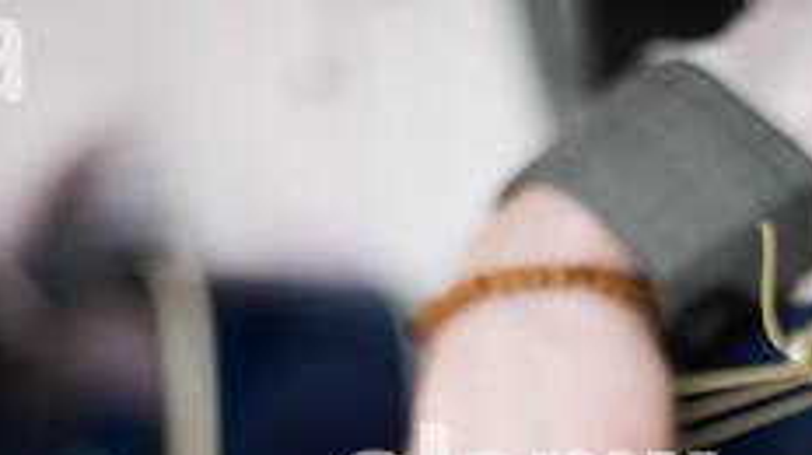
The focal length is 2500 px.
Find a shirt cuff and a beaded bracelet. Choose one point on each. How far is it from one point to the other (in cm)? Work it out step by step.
Shirt cuff: at (691, 190), depth: about 68.9 cm
Beaded bracelet: at (533, 281), depth: about 68.8 cm
Difference in the image plane: about 5.0 cm
Depth difference = 68.9 - 68.8 = 0.1 cm
Distance = sqrt(difference in the image plane^2 + depth difference^2) = sqrt(5.0^2 + 0.1^2) = 5.0 cm
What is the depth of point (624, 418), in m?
0.673
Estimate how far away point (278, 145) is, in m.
0.918
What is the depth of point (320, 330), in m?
0.845
